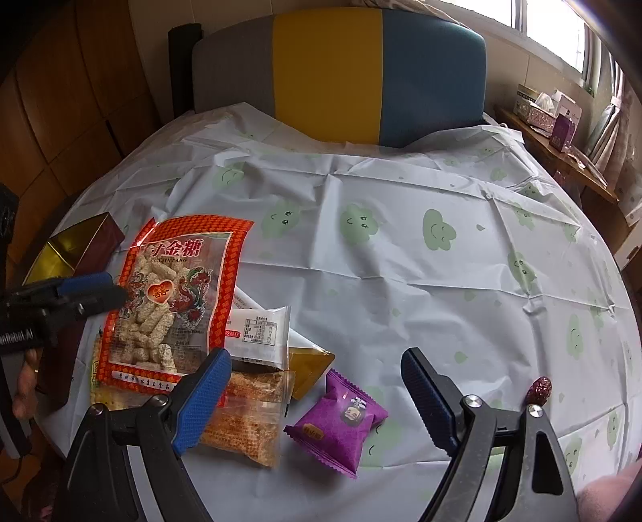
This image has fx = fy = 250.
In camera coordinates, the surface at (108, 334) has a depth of 15 centimeters.
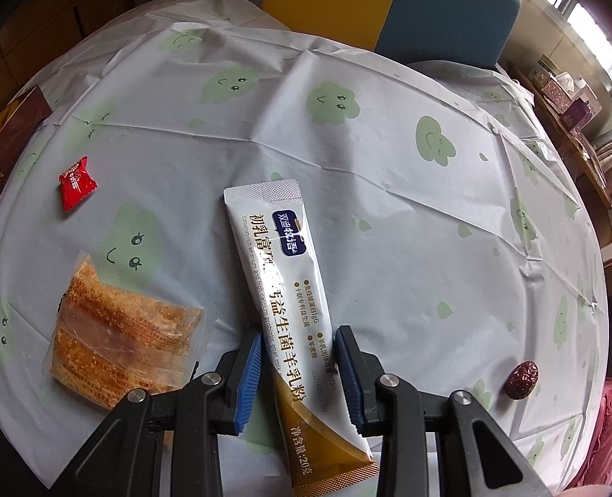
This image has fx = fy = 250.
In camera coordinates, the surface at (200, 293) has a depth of 12 centimeters.
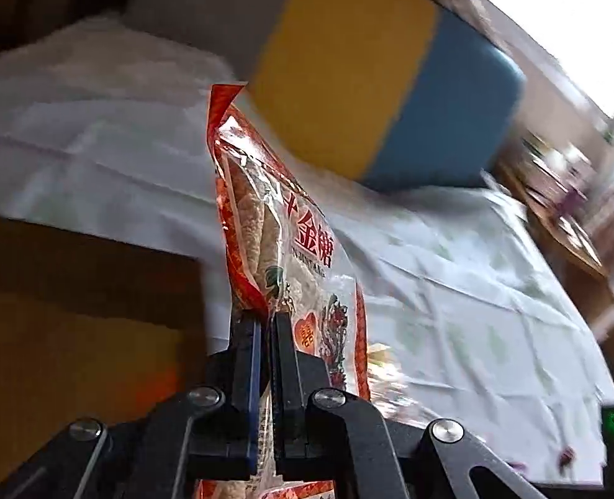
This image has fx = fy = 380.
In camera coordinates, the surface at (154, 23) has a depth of 73 centimeters.
